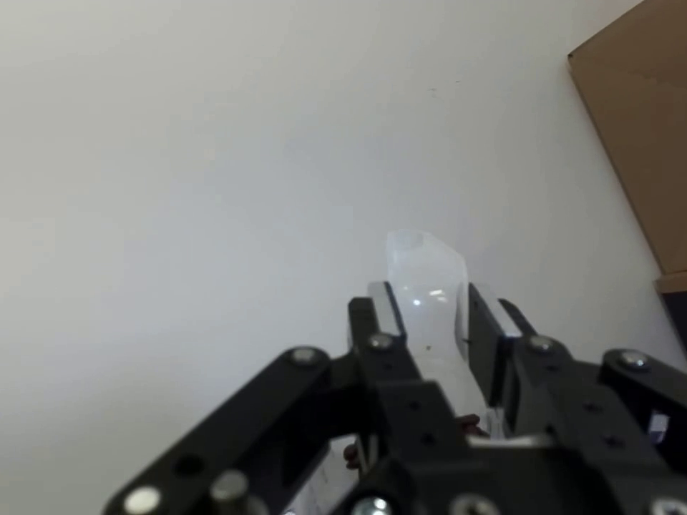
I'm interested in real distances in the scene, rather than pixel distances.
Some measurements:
### dist the spot at (433, 418) to the spot at (498, 327)? Roughly is fine.
Somewhere around 5cm.

### In the actual world, the spot at (271, 437) is how far from the spot at (445, 493)? Roughly is fine.
~4cm

### Quick one: depth of the spot at (208, 472)? Roughly is fine.
Close to 8cm.

### How far is the spot at (271, 437) from me, looking through this camera? Roughly is fine.
10cm from the camera.

### Along the viewing direction, how far away is the spot at (445, 493)? Roughly is fine.
It's about 7cm away.

### What distance is there between the spot at (208, 472) and the spot at (605, 466)? Roughly is fine.
Roughly 6cm.

### whats closer to the camera the spot at (605, 466) or the spot at (537, 437)
The closer one is the spot at (605, 466).

### Would you say the spot at (498, 327) sits under 9cm away from the camera? Return a boolean.
False

